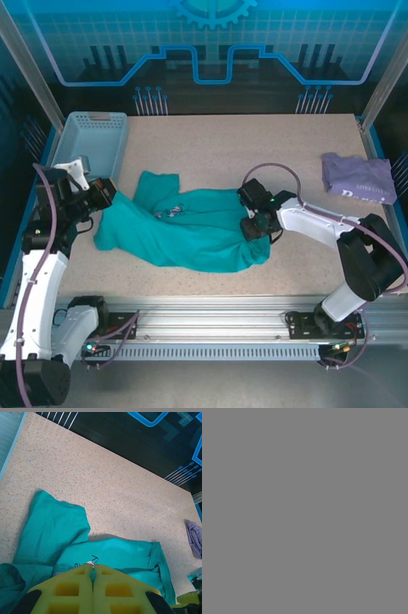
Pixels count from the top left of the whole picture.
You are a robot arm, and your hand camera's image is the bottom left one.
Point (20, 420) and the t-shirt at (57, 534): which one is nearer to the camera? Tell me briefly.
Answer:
Pretty sure it's the t-shirt at (57, 534).
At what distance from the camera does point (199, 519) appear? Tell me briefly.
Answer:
Approximately 84.0 cm.
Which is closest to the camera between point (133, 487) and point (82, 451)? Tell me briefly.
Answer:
Point (82, 451) is nearer.
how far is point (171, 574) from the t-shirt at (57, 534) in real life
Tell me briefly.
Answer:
It comes to 39.9 cm.
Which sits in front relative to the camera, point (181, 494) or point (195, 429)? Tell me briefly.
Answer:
I'd say point (195, 429).
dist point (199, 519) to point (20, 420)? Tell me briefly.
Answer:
86.4 cm or so.
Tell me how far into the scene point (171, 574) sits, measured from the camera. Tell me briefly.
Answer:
Maybe 53.3 cm.
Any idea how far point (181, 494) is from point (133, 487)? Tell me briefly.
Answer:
I'd say 35.5 cm.
